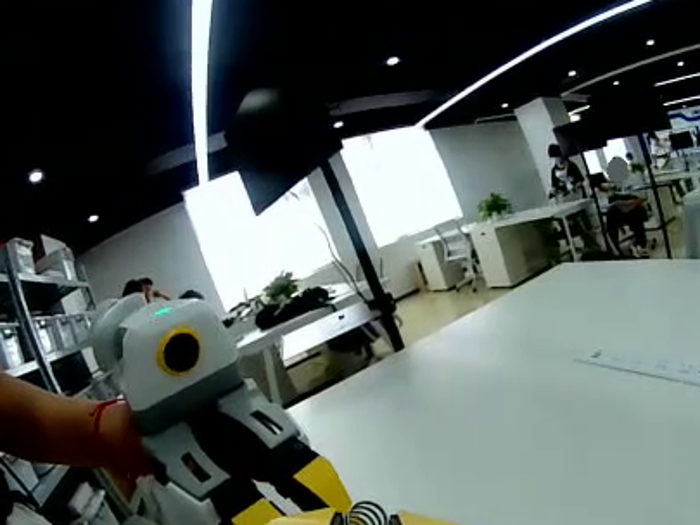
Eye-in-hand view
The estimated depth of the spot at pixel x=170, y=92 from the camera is 2.71 m.
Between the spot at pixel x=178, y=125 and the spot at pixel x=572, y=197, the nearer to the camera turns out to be the spot at pixel x=178, y=125.
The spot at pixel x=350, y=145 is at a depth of 5.24 m.
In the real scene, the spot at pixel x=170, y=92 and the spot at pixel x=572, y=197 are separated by 4.36 m, point to point.
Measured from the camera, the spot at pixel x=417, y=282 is 5.32 m away.
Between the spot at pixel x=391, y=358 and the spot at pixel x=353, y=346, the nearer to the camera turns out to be the spot at pixel x=391, y=358.
